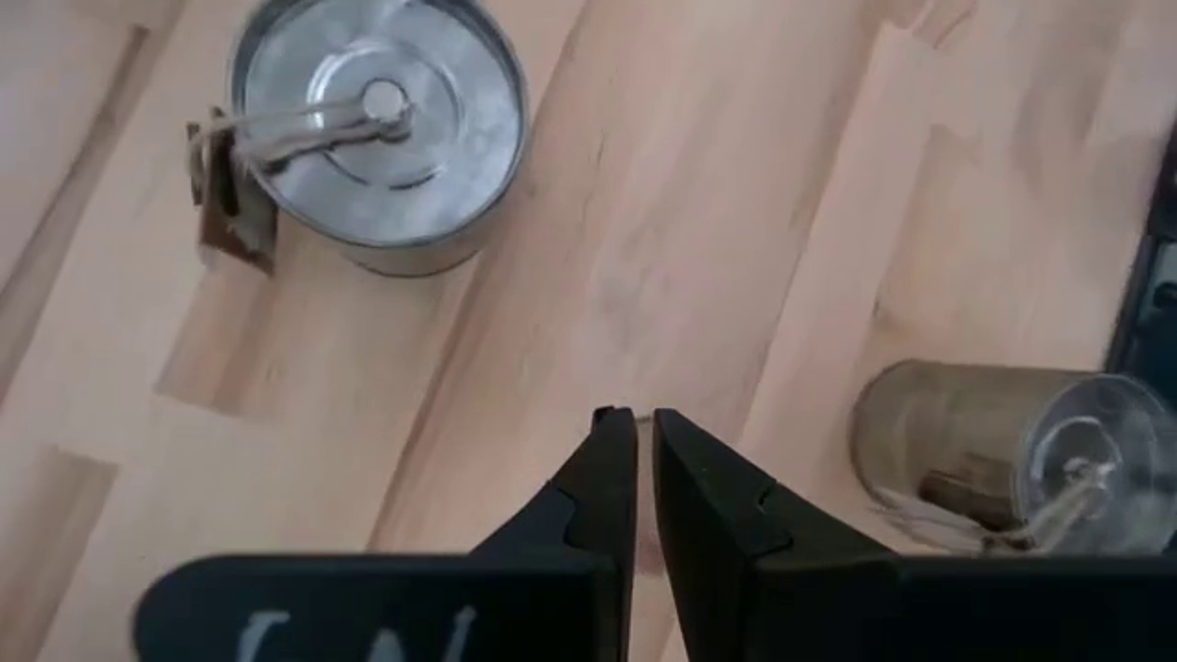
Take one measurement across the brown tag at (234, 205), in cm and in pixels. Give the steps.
Real size ~ 3.5 cm
Endpoints: (226, 131), (241, 259)
Size in pixels = sqrt((241 - 226)**2 + (259 - 131)**2) = 129 px
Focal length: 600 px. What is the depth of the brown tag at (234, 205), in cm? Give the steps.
Distance from the camera = focal length * real size / size in pixels = 600 * 3.5 / 129 = 16.3 cm
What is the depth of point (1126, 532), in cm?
22.1
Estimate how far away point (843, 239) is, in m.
0.291
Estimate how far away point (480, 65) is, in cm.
16.5
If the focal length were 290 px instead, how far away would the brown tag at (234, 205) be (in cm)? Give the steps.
Distance from the camera = focal length * real size / size in pixels = 290 * 3.5 / 129 = 7.9 cm
